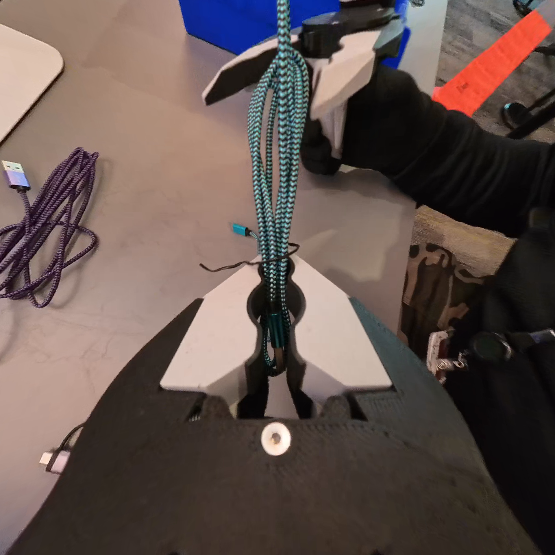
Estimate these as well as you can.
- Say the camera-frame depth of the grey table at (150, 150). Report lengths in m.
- 0.270 m.
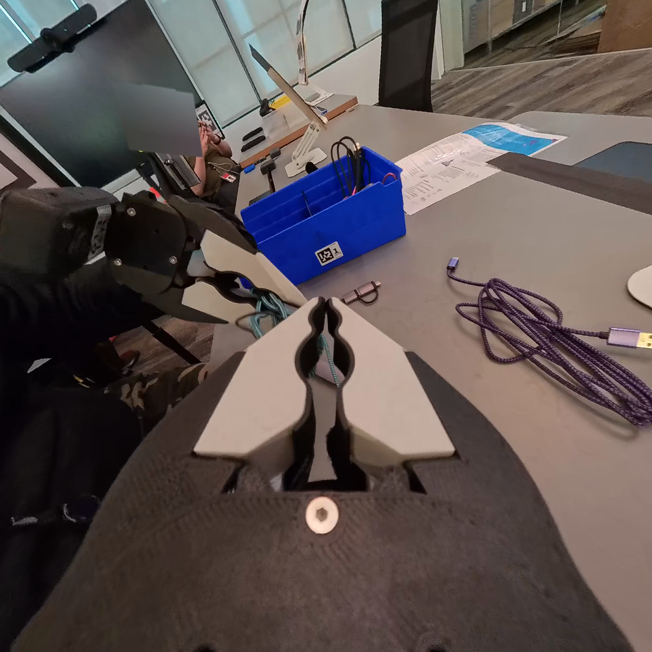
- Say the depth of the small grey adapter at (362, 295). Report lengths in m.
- 0.392 m.
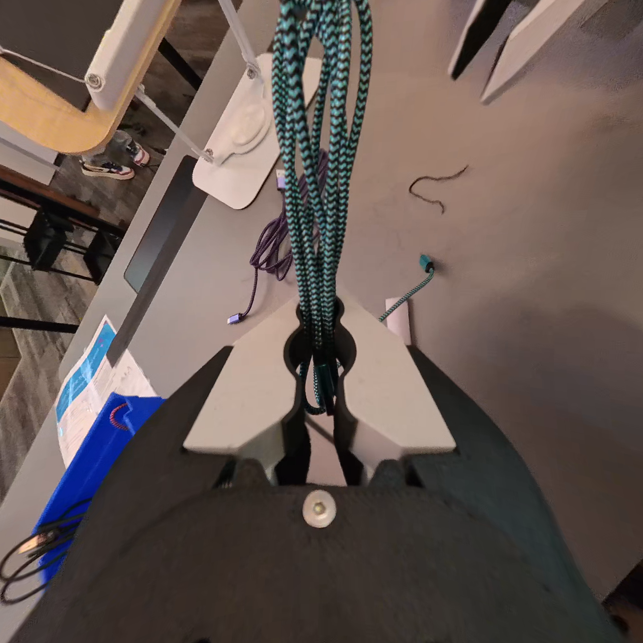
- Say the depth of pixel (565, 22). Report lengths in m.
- 0.119 m.
